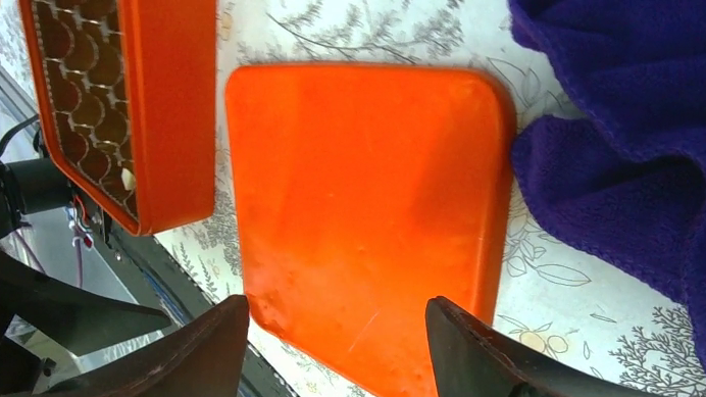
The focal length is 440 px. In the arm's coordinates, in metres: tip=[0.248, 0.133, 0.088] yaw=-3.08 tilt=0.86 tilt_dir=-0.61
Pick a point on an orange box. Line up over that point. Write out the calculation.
Orange box: at (91, 73)
Spot straight below the gripper: (450, 244)
Error right in the image ≈ -0.287 m
Error up in the image ≈ 0.075 m
Image right, in the arm's axes = (cos(yaw), sin(yaw)) = (cos(-3.08), sin(-3.08)) = (-0.998, -0.062)
Image up, in the arm's axes = (-sin(yaw), cos(yaw)) = (0.062, -0.998)
Move = error right × image right + error up × image up = -0.287 × (-0.998, -0.062) + 0.075 × (0.062, -0.998) = (0.291, -0.057) m
Target = tip + move = (0.248, 0.133) + (0.291, -0.057) = (0.539, 0.076) m
Distance to move = √(0.291² + (-0.057)²) = 0.297 m
Lined up before the move (within 0.02 m)? 0.297 ≥ 0.02, so no
